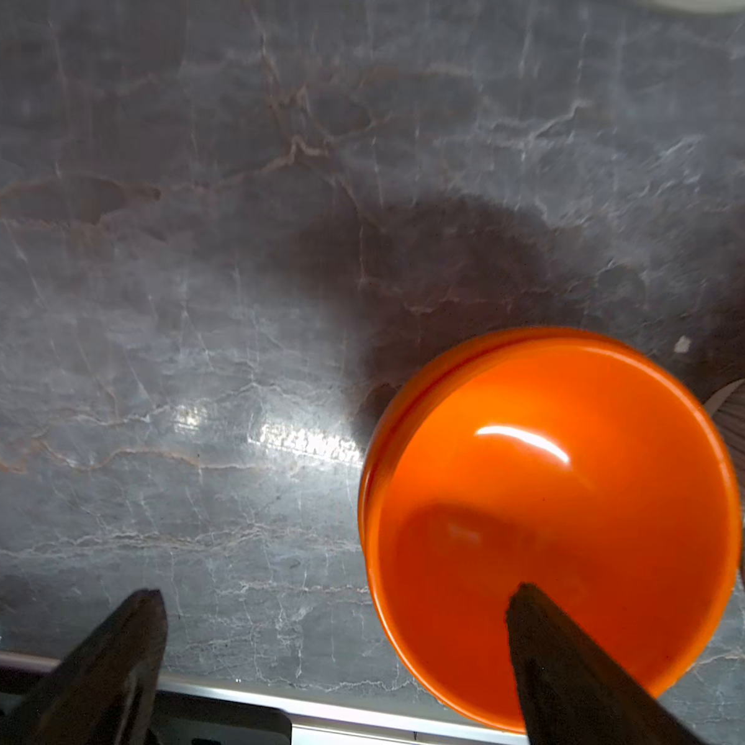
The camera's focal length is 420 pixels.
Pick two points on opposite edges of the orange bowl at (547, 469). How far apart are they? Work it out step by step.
True span: about 10.8 cm
Opposite edges: (367, 569), (732, 472)
Apparent span = sqrt((732 - 367)^2 + (569 - 472)^2) = 378 px
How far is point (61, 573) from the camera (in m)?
0.20
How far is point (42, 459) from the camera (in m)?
0.19
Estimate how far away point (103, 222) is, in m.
0.16
